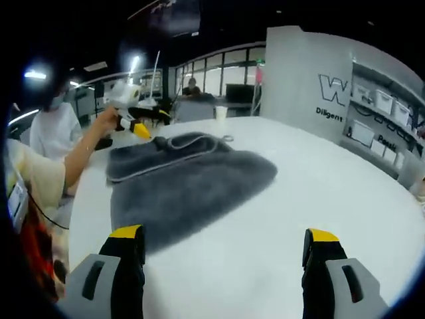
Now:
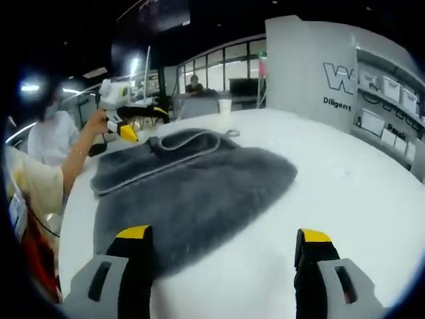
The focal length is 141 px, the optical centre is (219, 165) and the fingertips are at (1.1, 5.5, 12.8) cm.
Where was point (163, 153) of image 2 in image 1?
[170, 151]
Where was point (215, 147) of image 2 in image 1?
[212, 149]
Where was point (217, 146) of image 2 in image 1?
[214, 148]
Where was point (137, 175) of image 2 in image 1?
[149, 168]
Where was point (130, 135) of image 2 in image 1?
[144, 133]
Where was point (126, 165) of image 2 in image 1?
[137, 158]
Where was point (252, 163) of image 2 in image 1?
[242, 163]
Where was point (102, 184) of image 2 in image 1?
[116, 173]
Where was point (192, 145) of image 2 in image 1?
[194, 146]
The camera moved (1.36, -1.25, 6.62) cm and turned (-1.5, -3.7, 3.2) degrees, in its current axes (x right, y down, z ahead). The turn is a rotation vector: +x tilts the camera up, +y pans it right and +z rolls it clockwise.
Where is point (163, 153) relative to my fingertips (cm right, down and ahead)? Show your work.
In image 1: (170, 151)
Lens distortion: too large to triangulate
Depth ≈ 25.6 cm
Right of the camera ≈ -11.0 cm
Down from the camera ≈ -2.4 cm
Offset = (right, down, depth) - fingertips = (-11.0, -2.4, 25.6) - (1.1, 5.5, 12.8) = (-12.1, -7.9, 12.8) cm
Between the fingers? no
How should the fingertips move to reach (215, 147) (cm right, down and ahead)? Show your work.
In image 1: (212, 149)
Lens distortion: small
With the camera's turn undone = (212, 149) rotated by (1.5, 3.7, -3.2) degrees = (220, 145)
Shift in x = 220 - 215 = 5 px, too small to triangulate
Depth ≈ 31.5 cm
Right of the camera = (x - centre x) * depth / focal length = (215 - 219) * 31.5 / 141 = -0.9 cm
Down from the camera = (y - centre y) * depth / focal length = (147 - 165) * 31.5 / 141 = -4.0 cm
Offset = (right, down, depth) - fingertips = (-0.9, -4.0, 31.5) - (1.1, 5.5, 12.8) = (-2.0, -9.5, 18.7) cm
Between the fingers? no
